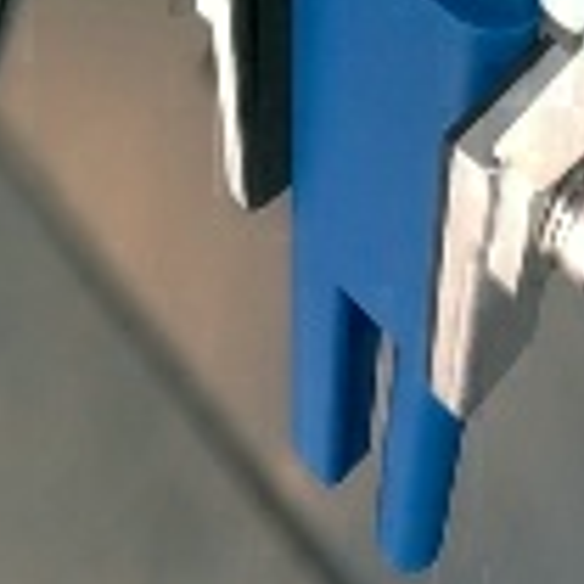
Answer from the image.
Query: How far is the surface at [345, 58] from where the picture was taken, in cm? Return JSON.
Result: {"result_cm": 13.2}
Query: How far away does the surface at [176, 373] sit from the point where this was shot, in cm? Return JSON.
Result: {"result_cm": 48.0}
Query: Quick one: depth of the surface at [120, 429], in cm? Return JSON.
Result: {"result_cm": 45.9}
